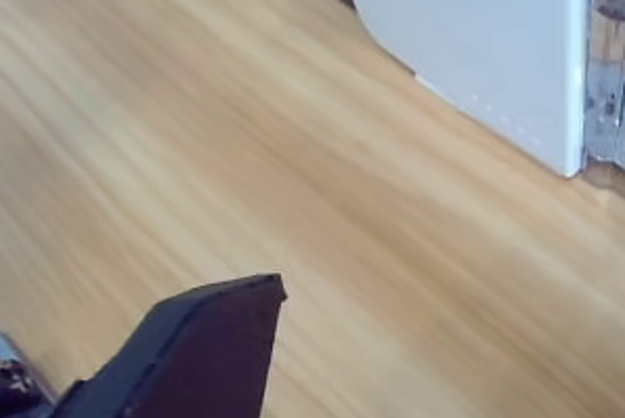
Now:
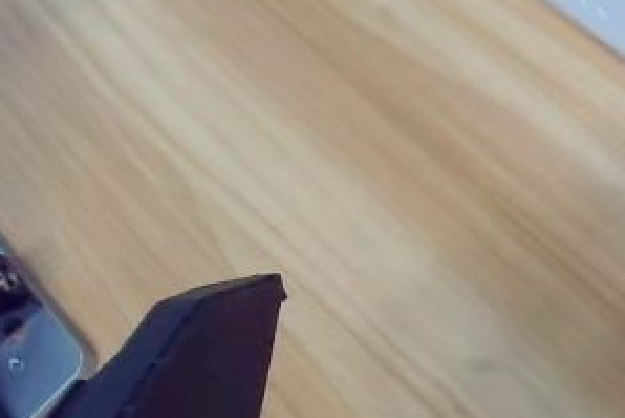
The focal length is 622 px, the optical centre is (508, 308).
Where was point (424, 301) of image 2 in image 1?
[397, 385]
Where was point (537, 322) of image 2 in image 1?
[497, 399]
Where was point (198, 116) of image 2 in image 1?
[197, 234]
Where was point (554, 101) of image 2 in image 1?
[505, 212]
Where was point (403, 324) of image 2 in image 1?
[379, 407]
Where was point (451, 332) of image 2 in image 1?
[422, 412]
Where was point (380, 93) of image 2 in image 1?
[357, 210]
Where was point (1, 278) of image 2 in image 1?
[18, 381]
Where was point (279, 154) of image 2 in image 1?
[269, 264]
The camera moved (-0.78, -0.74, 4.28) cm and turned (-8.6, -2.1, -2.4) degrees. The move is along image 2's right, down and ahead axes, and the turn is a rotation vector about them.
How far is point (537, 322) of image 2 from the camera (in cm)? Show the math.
Match in image 1: (497, 399)
Lens distortion: small
Without the rotation = (497, 399) rotated by (8.6, 2.1, 2.4) degrees = (518, 305)
Shift in x = 518 − 537 = -19 px
Pixels from centre = 518 − 508 = 10 px
Depth = (focal length × move right − pixels from centre × move ahead) / shift = (622 × (-0.78) − 10 × 4.28) / (-19) = (-485.16 − 42.8) / (-19) = -527.96 / (-19) = 27.8 cm
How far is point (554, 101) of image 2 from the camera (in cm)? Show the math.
Match in image 1: (505, 212)
Lens distortion: small
Without the rotation = (505, 212) rotated by (8.6, 2.1, 2.4) degrees = (534, 114)
Shift in x = 534 − 554 = -20 px
Pixels from centre = 534 − 508 = 26 px
Depth = (focal length × move right − pixels from centre × move ahead) / shift = (622 × (-0.78) − 26 × 4.28) / (-20) = (-485.16 − 111.28) / (-20) = -596.44 / (-20) = 29.8 cm
